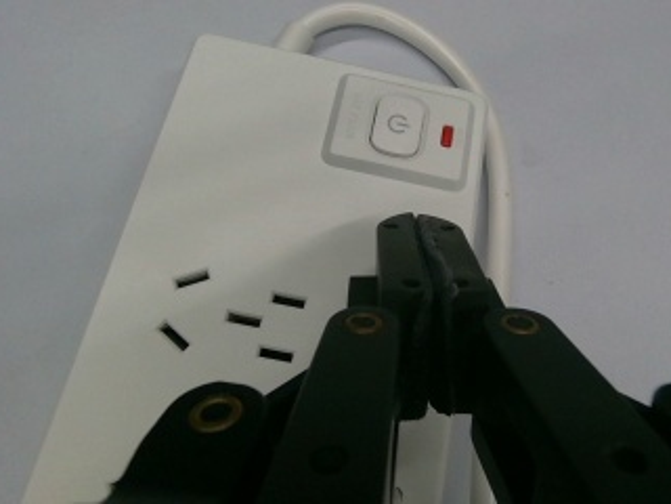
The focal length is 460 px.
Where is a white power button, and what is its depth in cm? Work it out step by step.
Position in the image: (401, 114)
Edge pixels: (373, 121), (423, 130)
Size in the image = √((423 - 373)² + (130 - 121)²) = 51 px
True size ≈ 1.3 cm
Distance from the camera = focal length × true size / size in the image = 460 × 1.3 / 51 = 11.7 cm
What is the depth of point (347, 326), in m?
0.072
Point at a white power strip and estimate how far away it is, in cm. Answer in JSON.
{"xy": [313, 145], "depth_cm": 12.0}
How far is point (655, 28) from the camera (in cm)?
17.6
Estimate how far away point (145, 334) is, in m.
0.102
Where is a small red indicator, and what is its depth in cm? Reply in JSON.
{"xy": [447, 137], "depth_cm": 12.3}
